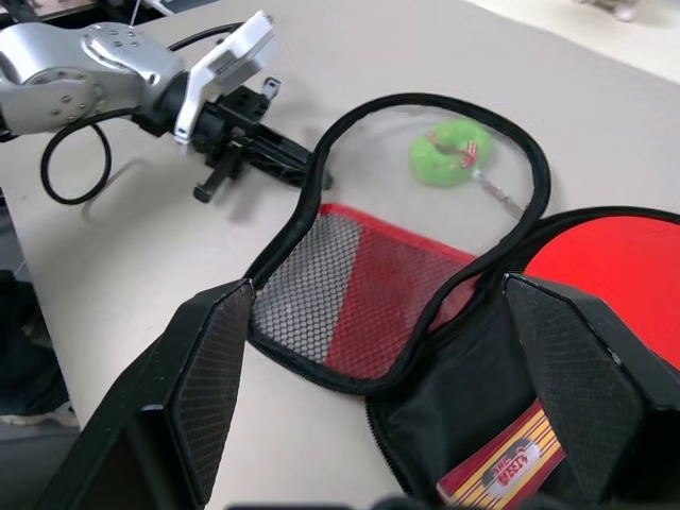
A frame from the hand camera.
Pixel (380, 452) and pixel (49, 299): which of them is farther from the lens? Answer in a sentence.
Of the two, pixel (380, 452) and pixel (49, 299), the farther is pixel (49, 299).

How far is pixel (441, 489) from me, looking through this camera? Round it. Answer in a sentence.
Pixel (441, 489) appears at a camera distance of 21 centimetres.

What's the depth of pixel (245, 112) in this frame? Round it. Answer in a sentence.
The distance between the camera and pixel (245, 112) comes out to 31 centimetres.

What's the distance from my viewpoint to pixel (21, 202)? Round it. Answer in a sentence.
The distance from the camera to pixel (21, 202) is 35 centimetres.

